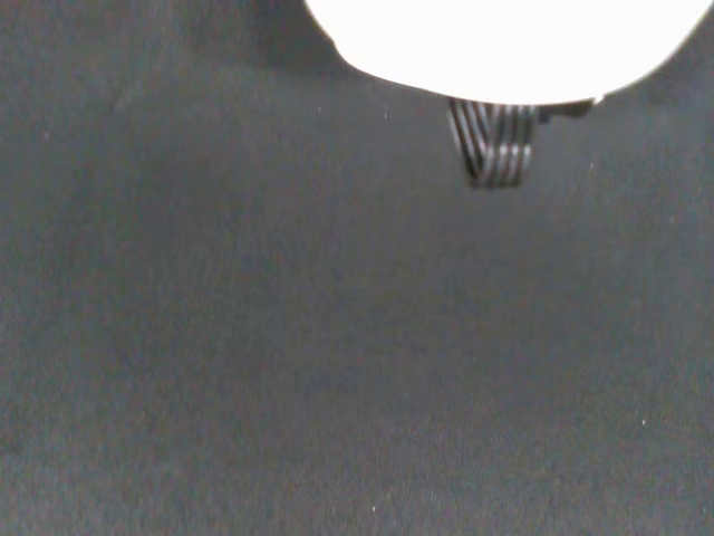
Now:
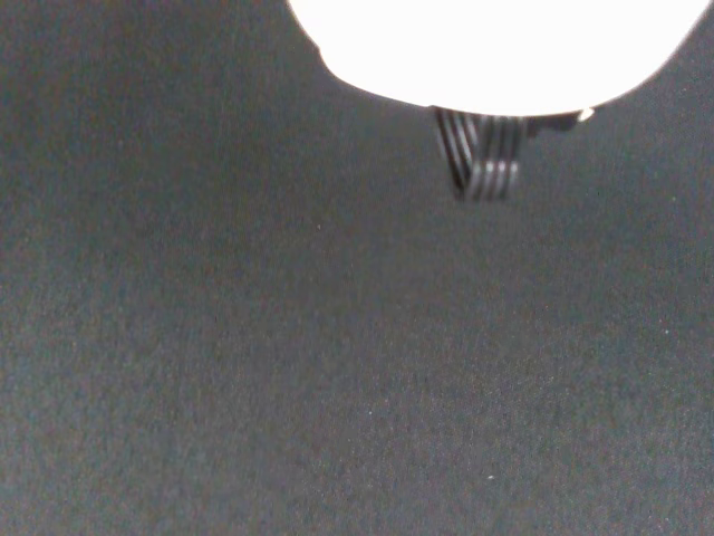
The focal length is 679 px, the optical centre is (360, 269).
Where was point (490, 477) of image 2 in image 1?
out of view
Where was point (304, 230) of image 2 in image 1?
[309, 337]
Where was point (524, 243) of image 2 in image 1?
[508, 344]
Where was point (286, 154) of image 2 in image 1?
[293, 271]
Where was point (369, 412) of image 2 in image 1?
[373, 508]
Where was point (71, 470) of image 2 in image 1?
out of view
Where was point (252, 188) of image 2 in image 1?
[264, 300]
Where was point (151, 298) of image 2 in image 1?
[171, 403]
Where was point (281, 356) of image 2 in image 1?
[289, 455]
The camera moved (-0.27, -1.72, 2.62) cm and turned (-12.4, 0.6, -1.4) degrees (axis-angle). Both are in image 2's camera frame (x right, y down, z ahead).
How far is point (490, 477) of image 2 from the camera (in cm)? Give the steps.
In image 1: out of view, so can't triangulate
Estimated depth ≈ 22.7 cm
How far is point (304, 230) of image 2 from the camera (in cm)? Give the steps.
In image 1: (309, 337)
Lens distortion: small
With the camera's turn undone = (309, 337) rotated by (12.4, -0.6, 1.4) degrees = (302, 188)
Disparity in y = 188 − 230 = -42 px
Pixels from centre = 188 − 269 = -81 px
Depth = (focal length × move down − pixels from centre × move ahead) / disparity = (679 × (-1.72) − (-81) × 2.62) / (-42) = (-1167.88 − (-212.22)) / (-42) = -955.66 / (-42) = 22.8 cm
